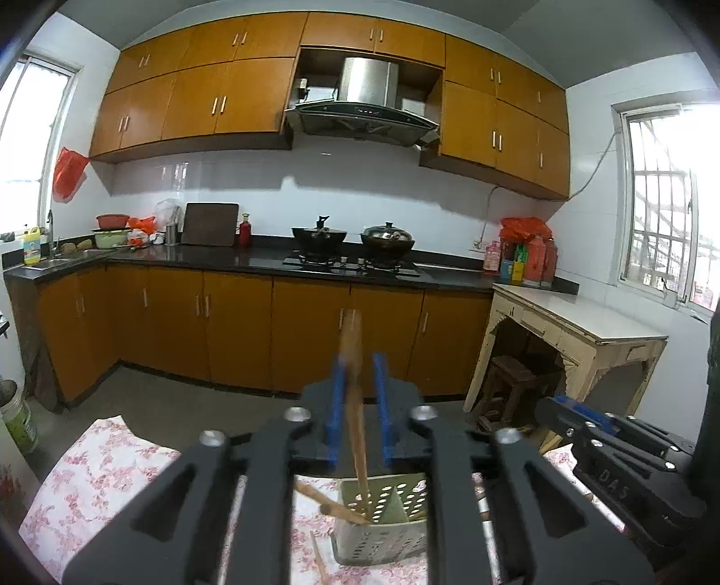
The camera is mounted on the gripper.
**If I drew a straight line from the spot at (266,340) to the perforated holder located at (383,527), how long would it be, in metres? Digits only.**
1.29

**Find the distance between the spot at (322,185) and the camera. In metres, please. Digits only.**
1.73

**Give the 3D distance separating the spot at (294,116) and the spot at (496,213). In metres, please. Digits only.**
1.59

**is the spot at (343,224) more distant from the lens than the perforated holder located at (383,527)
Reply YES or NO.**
YES

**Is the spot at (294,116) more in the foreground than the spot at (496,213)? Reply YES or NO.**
YES

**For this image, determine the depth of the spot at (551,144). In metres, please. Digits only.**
1.41

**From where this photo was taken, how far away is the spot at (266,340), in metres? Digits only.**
1.37

